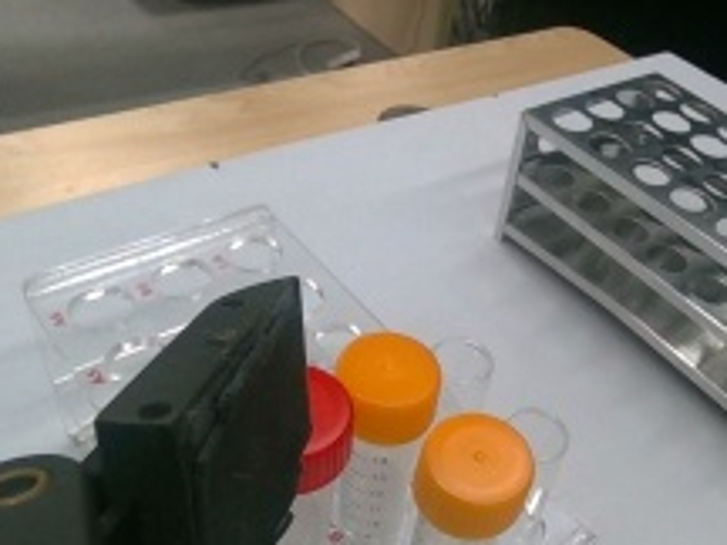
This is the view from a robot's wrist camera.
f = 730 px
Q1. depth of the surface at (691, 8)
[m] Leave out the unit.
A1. 1.155

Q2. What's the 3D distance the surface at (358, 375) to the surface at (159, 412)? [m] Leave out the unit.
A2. 0.072

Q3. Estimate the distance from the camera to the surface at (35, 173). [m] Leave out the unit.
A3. 0.423

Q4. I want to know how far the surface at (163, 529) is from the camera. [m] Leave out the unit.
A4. 0.069

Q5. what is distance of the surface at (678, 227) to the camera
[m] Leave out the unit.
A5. 0.275

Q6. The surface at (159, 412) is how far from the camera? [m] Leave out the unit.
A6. 0.070

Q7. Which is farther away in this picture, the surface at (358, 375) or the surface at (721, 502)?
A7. surface at (721, 502)

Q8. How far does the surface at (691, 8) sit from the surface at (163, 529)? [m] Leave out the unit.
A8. 1.305

